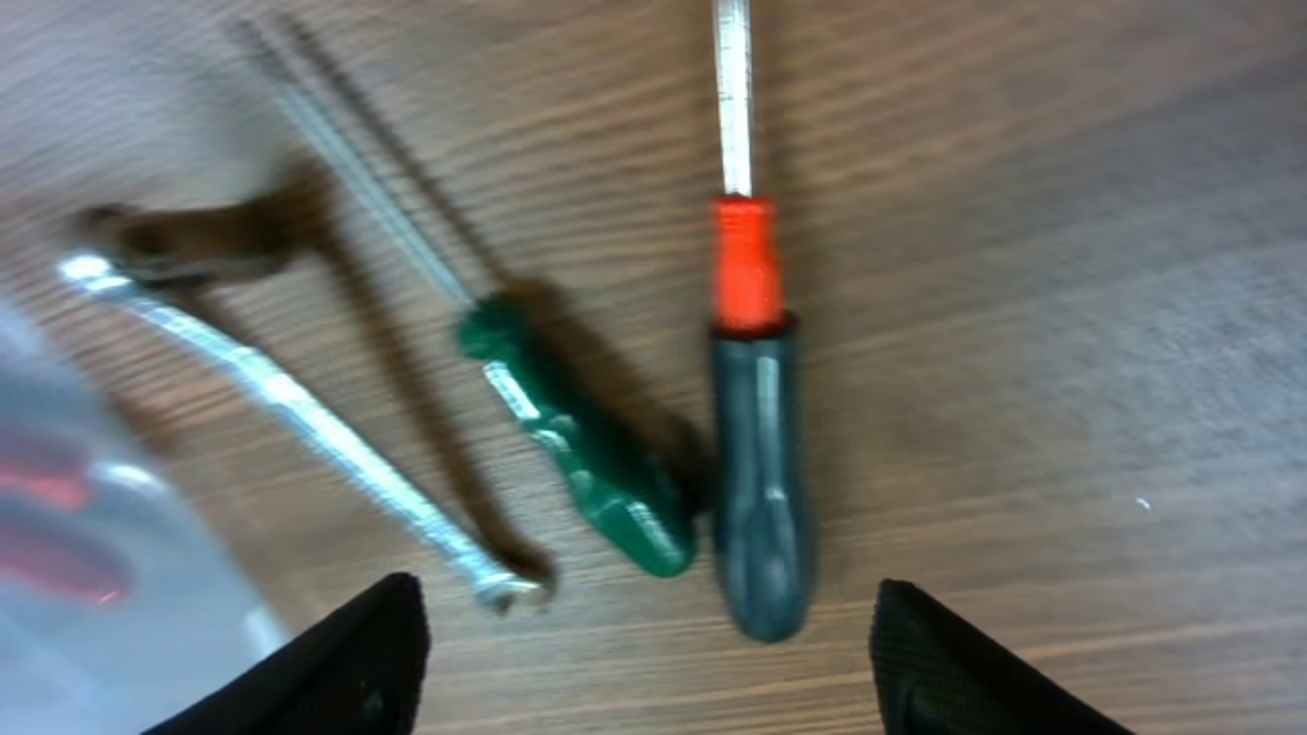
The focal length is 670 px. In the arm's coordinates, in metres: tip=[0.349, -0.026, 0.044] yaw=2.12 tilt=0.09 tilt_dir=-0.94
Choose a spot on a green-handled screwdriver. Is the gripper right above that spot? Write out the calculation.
Green-handled screwdriver: pixel (627, 497)
Where the gripper would land: (672, 415)
Error right in the picture ~ -0.008 m
Error up in the picture ~ -0.011 m
Picture right, in the arm's axes = (cos(yaw), sin(yaw)) = (cos(2.12), sin(2.12)) = (-0.522, 0.853)
Picture up, in the arm's axes = (-sin(yaw), cos(yaw)) = (-0.853, -0.522)
Move = error right * picture right + error up * picture up = -0.008 * (-0.522, 0.853) + (-0.011) * (-0.853, -0.522) = (0.014, -0.001) m
Goal = tip + move = (0.349, -0.026) + (0.014, -0.001) = (0.363, -0.027) m
Length of the move = sqrt(0.014**2 + (-0.001)**2) = 0.014 m
Lined up (within 0.02 m)? 0.014 < 0.02, so yes
